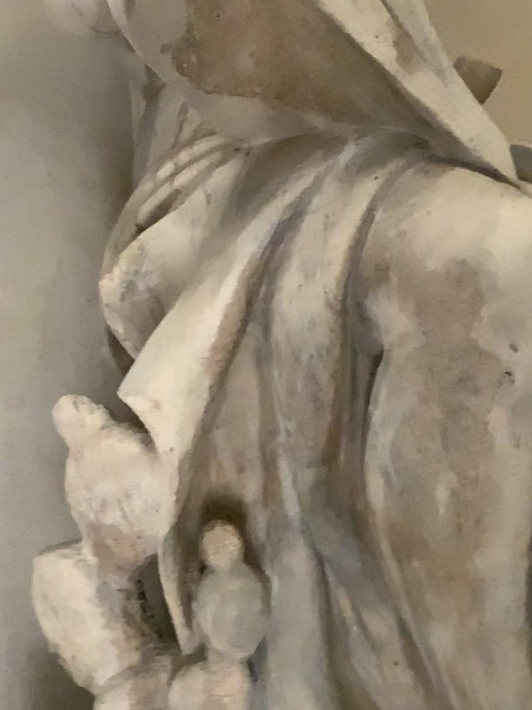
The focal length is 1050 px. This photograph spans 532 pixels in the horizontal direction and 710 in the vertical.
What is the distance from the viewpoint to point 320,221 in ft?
4.58

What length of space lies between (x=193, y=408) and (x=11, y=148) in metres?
1.35

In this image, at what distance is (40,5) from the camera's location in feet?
9.21

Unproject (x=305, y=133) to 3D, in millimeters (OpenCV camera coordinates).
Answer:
(62, -341, 1591)

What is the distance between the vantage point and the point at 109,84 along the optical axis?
2821mm

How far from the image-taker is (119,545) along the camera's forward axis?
1.50 meters

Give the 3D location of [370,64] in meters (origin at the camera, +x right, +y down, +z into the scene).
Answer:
(0.14, -0.39, 1.39)

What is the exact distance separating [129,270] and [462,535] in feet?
2.26

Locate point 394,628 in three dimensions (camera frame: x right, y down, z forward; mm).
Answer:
(181, 385, 1528)

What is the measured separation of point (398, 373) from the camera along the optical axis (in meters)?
1.32

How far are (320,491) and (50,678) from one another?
0.83 meters

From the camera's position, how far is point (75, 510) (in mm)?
1535

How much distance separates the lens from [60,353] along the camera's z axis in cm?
234

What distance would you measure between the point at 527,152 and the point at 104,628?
0.96 m

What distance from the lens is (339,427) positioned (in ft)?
4.77

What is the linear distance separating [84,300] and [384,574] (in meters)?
1.20

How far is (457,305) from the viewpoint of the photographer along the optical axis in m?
1.27
